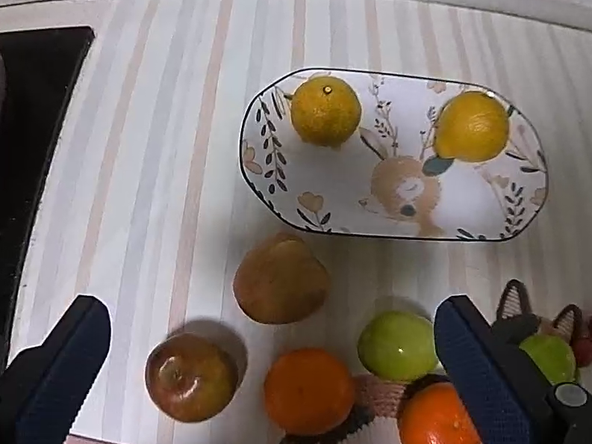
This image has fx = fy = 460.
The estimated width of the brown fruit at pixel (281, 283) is 2.4 inches.
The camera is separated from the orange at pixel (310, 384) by 10.9 inches.
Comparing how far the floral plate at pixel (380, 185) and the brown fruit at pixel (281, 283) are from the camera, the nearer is the brown fruit.
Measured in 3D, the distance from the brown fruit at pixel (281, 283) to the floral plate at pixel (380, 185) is 5.3 inches.
